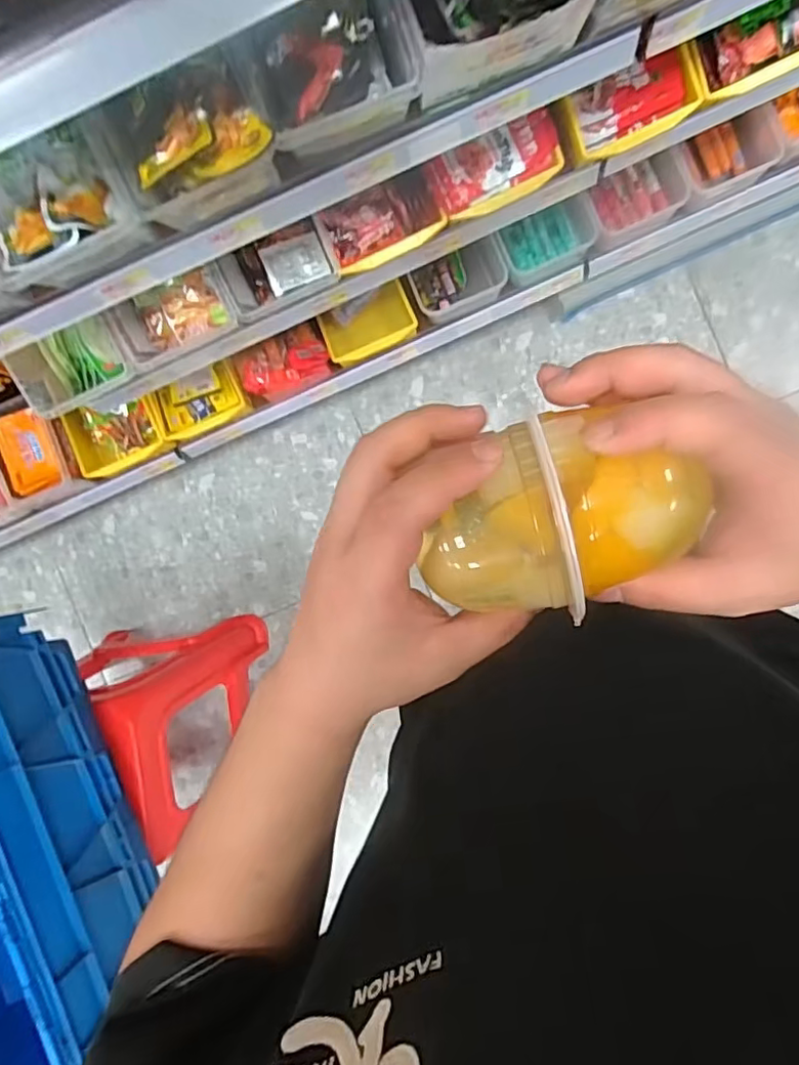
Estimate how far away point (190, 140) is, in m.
0.574
